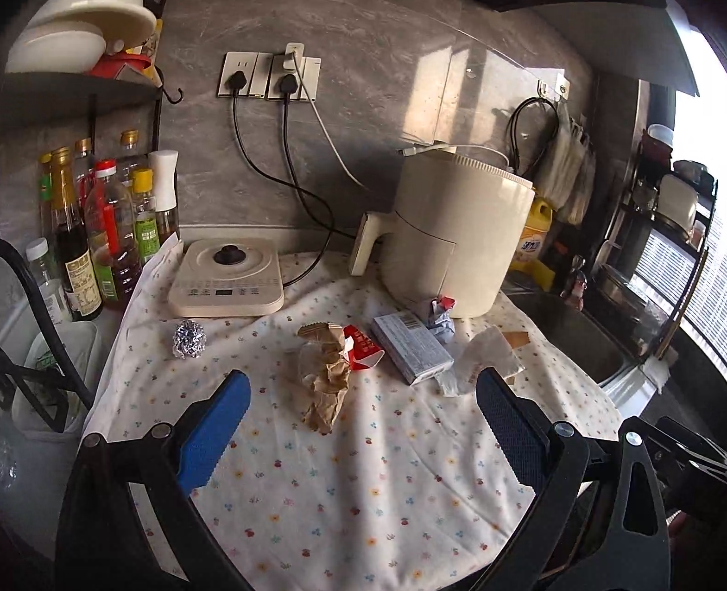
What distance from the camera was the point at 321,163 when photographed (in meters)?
0.501

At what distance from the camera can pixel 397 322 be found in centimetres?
38.2

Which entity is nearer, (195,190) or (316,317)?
(316,317)

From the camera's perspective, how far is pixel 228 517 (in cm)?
15.7

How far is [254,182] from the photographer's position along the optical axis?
1.579ft

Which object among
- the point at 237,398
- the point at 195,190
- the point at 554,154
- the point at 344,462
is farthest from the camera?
the point at 554,154

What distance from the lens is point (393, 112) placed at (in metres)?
0.478

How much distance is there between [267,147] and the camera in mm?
451

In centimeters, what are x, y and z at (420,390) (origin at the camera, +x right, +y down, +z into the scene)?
(6.8, 11.4, 32.3)

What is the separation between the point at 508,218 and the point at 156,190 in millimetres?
556

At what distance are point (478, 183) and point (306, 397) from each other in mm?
338

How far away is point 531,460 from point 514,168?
73.7 centimetres

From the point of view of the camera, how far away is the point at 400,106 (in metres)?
0.473

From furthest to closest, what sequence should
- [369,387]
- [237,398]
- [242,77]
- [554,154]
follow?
1. [554,154]
2. [242,77]
3. [369,387]
4. [237,398]

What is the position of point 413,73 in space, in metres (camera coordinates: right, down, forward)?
(0.101, -0.441, 0.436)

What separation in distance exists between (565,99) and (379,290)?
80.7cm

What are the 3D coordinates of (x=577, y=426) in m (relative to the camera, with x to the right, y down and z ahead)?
(0.295, 0.181, 0.280)

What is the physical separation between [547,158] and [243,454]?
87.2 cm

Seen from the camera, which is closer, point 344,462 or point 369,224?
point 344,462

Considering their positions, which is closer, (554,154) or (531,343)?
(531,343)

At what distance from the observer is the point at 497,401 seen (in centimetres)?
9.2

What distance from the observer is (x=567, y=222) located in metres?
0.676

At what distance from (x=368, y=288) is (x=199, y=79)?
0.495m
